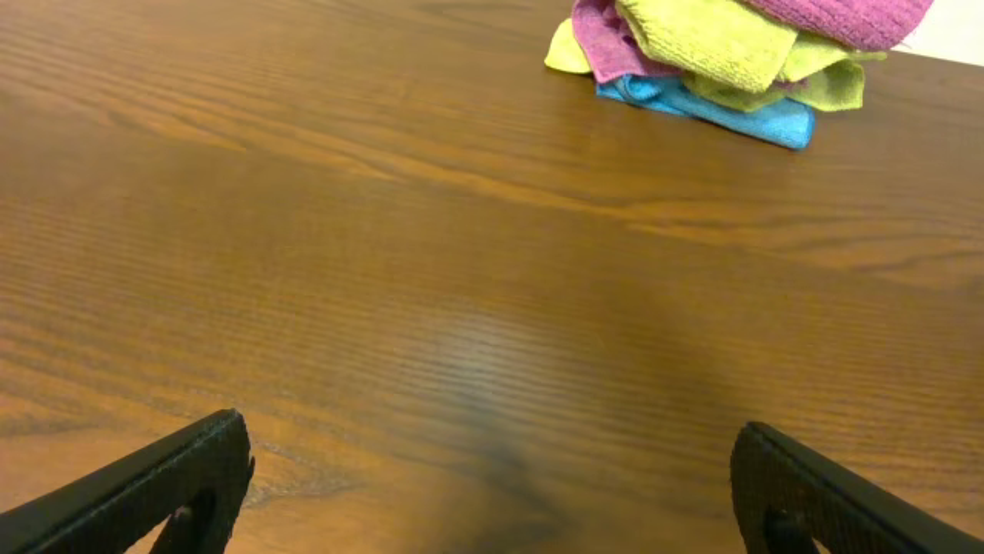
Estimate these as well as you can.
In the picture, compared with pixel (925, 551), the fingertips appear higher.
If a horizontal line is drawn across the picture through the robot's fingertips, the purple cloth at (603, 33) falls above it.
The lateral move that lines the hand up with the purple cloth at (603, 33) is 3.5 in to the right.
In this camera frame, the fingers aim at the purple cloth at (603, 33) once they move up.
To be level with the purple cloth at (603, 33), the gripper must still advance 14.1 in.
